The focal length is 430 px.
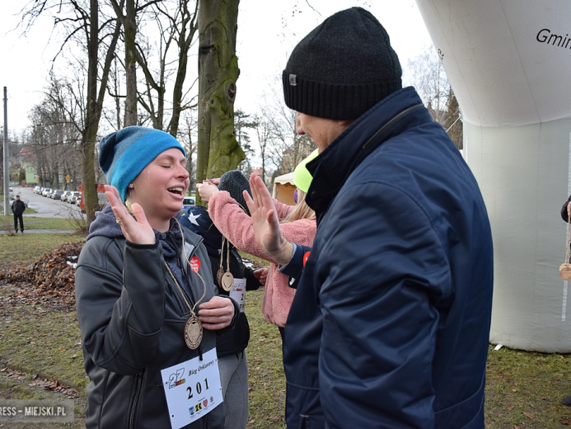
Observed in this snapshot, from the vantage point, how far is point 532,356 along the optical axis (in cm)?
462

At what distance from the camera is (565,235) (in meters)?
4.47

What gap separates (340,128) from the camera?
134 centimetres

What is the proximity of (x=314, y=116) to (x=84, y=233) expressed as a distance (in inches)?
695

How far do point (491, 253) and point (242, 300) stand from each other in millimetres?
2205

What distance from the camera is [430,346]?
964 millimetres

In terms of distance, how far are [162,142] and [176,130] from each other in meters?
13.3

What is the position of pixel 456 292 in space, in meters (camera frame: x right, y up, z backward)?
(0.42, -0.19, -1.06)

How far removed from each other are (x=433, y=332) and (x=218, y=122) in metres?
4.67

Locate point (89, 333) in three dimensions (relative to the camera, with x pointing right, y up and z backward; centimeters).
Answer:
(-77, -47, -169)

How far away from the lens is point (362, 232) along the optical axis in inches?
39.6

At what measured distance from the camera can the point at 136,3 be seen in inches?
475

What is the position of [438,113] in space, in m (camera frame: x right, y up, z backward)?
(9.44, 6.21, -26.24)

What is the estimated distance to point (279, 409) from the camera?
374 centimetres

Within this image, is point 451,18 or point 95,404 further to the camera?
point 451,18

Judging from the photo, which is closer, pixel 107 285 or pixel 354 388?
pixel 354 388

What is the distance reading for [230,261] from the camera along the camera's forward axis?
10.0 ft

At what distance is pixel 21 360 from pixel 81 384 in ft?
3.77

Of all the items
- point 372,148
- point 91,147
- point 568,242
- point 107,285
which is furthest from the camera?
point 91,147

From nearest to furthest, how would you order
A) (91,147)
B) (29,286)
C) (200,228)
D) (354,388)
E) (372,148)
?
1. (354,388)
2. (372,148)
3. (200,228)
4. (29,286)
5. (91,147)

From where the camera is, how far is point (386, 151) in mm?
1129

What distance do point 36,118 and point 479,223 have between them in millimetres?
29917

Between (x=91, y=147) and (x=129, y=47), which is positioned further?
(x=91, y=147)
